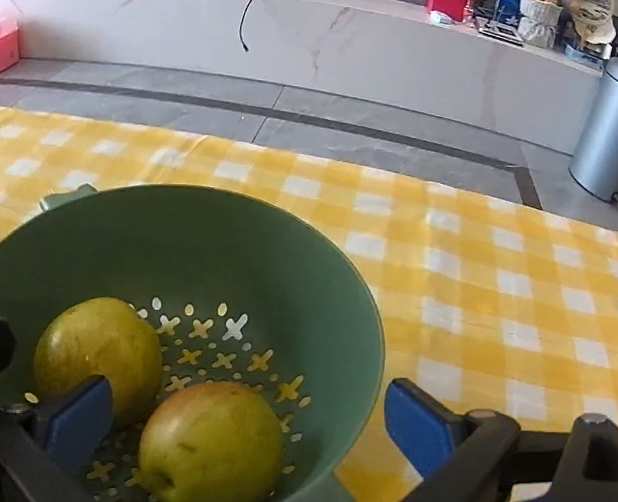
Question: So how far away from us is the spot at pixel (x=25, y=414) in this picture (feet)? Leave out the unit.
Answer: 0.3

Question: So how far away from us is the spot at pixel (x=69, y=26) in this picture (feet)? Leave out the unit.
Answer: 5.2

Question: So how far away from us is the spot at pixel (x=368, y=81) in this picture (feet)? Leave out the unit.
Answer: 5.2

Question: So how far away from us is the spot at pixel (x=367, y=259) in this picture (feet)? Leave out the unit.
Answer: 1.3

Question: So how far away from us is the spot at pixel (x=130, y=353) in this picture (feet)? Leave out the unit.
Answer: 0.7

